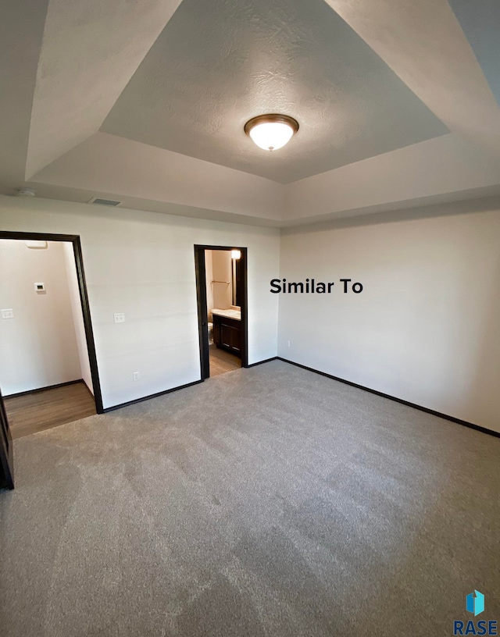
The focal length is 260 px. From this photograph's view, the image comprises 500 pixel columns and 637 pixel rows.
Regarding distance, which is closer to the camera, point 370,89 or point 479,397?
point 370,89

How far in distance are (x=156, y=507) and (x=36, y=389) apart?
10.2ft

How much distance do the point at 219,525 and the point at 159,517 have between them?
0.44 m

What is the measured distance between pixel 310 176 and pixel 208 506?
339cm

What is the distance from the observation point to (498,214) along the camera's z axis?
2.47 metres

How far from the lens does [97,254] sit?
2893 millimetres

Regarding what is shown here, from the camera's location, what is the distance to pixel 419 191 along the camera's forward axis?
8.02 feet

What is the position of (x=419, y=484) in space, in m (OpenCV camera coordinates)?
(1.39, 1.37, 2.12)

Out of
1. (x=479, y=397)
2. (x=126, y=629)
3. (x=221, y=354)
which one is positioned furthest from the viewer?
(x=221, y=354)

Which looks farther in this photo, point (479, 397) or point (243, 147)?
point (479, 397)

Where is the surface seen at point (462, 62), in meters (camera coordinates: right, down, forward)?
(0.84, -1.01, 1.01)

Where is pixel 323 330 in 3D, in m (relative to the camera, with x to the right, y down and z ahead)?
(1.19, 0.19, 4.14)

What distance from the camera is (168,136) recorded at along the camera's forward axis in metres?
2.09

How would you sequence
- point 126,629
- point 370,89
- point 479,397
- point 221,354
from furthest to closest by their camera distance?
1. point 221,354
2. point 479,397
3. point 370,89
4. point 126,629

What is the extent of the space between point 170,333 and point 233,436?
1.65m

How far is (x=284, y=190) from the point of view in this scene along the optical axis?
337 cm

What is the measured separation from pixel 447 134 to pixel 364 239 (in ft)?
4.80

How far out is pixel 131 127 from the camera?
6.41 feet

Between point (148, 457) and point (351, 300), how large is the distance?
3.16 m

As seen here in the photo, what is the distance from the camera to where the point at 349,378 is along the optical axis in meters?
3.90

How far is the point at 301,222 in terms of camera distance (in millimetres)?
3875

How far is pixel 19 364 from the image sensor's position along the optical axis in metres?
3.64

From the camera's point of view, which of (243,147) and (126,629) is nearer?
(126,629)
